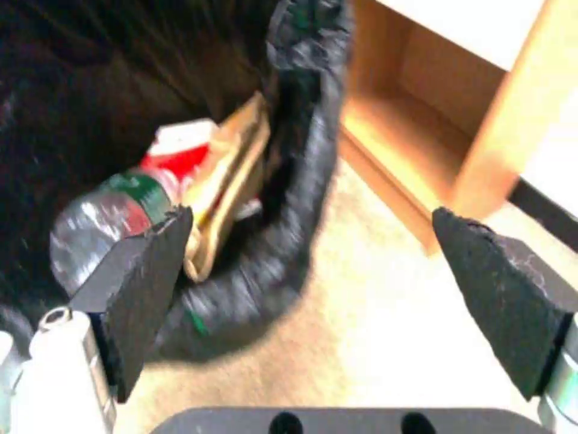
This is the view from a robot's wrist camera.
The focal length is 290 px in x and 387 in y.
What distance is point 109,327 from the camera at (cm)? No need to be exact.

7 centimetres

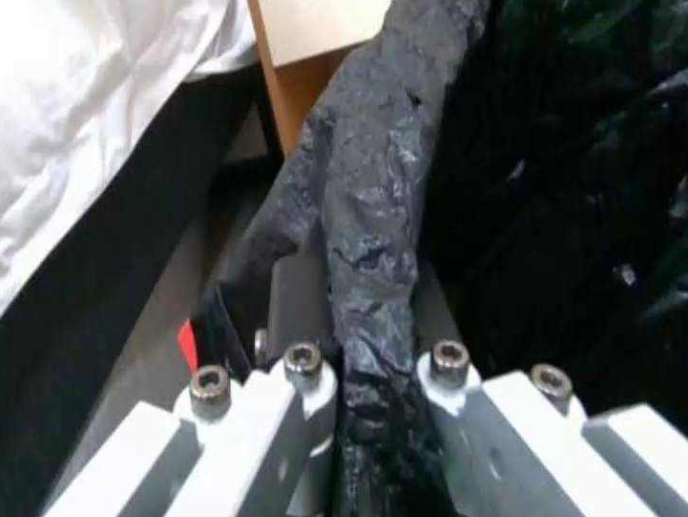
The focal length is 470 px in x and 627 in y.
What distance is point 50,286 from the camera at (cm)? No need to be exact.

31 centimetres

